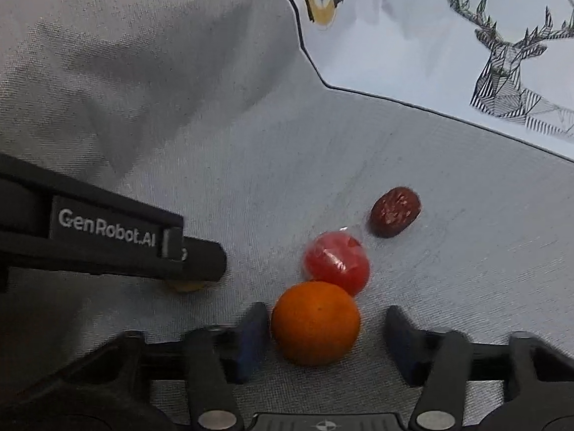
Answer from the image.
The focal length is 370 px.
(1) Taking the red date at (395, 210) as the starting point, is the orange fruit at (315, 322) up or down in the frame?
Solution: down
(2) In terms of width, is the red date larger than 0.011 metres?
Solution: yes
(3) Relative to the red fruit at (334, 259), where is the orange fruit at (315, 322) along the camera's left/right, up/down and forward/back axes? Report lengths in m.
Solution: 0.008 metres left / 0.023 metres down / 0.024 metres back
